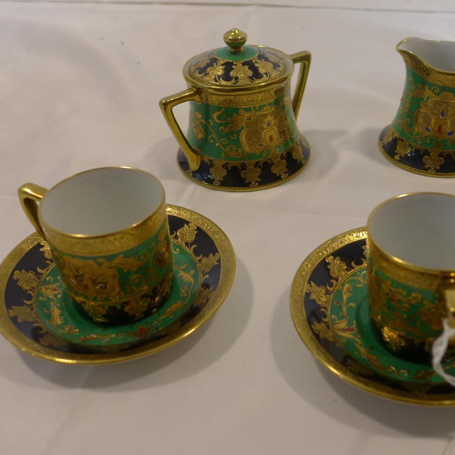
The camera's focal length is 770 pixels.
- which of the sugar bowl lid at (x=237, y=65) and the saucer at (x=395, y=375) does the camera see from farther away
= sugar bowl lid
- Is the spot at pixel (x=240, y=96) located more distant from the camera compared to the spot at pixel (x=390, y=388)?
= Yes
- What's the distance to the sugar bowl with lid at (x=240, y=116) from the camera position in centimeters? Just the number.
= 43.8
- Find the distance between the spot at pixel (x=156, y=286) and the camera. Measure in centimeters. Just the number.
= 35.5
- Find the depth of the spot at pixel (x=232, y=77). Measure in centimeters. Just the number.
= 43.0
